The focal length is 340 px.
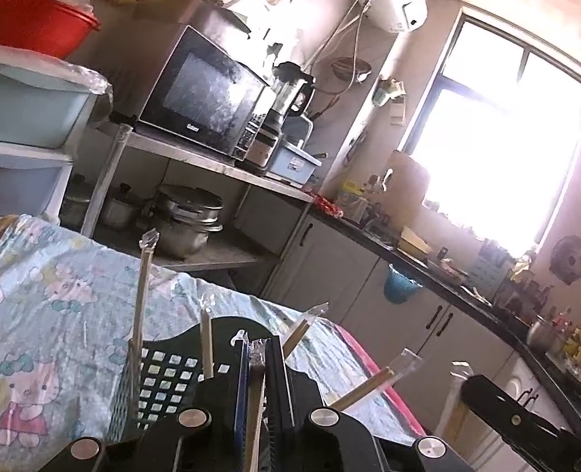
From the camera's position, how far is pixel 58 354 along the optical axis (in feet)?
0.982

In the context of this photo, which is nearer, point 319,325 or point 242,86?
point 319,325

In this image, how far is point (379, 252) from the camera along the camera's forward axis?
1.599 m

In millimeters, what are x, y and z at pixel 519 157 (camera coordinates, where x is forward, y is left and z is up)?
(1898, -1540, 558)

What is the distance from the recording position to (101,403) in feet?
0.902

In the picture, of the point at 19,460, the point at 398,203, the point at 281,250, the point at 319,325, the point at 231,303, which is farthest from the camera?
the point at 398,203

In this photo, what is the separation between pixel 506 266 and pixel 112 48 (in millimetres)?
2195

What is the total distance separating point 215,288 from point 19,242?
39.2 cm

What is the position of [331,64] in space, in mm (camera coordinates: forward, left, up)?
(1833, -261, 1003)

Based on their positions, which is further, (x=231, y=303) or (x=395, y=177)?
(x=395, y=177)

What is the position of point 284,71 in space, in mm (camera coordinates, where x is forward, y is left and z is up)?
(1168, 9, 605)

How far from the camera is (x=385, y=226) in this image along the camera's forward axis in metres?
1.959

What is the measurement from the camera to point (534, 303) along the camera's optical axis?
5.402ft

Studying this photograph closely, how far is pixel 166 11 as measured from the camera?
0.702 m

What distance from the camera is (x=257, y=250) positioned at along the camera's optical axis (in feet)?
5.508

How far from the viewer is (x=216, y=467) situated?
0.061 meters

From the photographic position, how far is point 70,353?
1.023 feet

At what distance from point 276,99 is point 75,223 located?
79.5 centimetres

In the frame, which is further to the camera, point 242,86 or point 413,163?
point 413,163

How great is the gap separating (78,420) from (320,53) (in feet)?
6.388

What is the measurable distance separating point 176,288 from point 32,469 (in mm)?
437

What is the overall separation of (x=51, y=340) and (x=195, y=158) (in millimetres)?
648

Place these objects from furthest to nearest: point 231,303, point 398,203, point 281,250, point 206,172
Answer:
point 398,203
point 281,250
point 206,172
point 231,303
